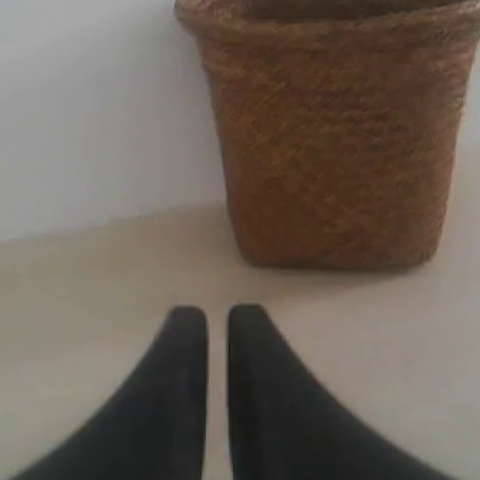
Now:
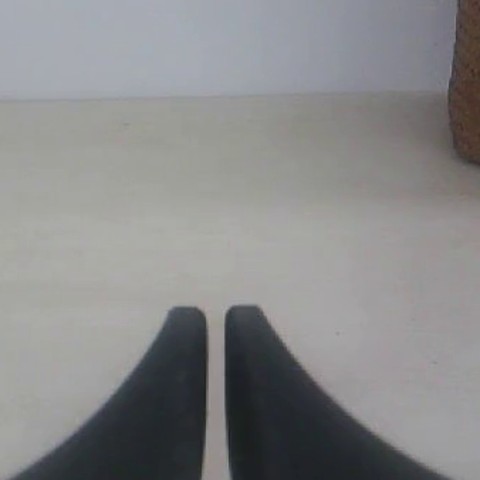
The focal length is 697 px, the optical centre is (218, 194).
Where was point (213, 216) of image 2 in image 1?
[30, 372]
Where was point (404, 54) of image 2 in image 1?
[187, 173]
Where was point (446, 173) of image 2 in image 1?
[240, 279]
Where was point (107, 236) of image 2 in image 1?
out of view
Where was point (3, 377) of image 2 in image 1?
out of view
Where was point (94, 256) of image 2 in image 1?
out of view
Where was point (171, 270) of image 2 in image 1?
out of view
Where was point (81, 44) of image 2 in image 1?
out of view
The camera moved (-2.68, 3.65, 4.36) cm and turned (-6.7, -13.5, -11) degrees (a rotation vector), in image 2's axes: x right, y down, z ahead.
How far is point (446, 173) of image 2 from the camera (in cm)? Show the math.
In image 1: (240, 279)
Lens distortion: small
With the camera's turn undone = (240, 279) rotated by (6.7, 13.5, 11) degrees = (398, 217)
Disparity in x = 398 − 446 = -48 px
Pixels from centre = 398 − 218 = 180 px
Depth = (focal length × move right − pixels from centre × move ahead) / disparity = (697 × (-2.68) − 180 × 4.36) / (-48) = (-1867.96 − 784.8) / (-48) = -2652.76 / (-48) = 55.3 cm
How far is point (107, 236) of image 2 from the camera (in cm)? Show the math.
In image 1: out of view, so can't triangulate
Depth ≈ 49.4 cm
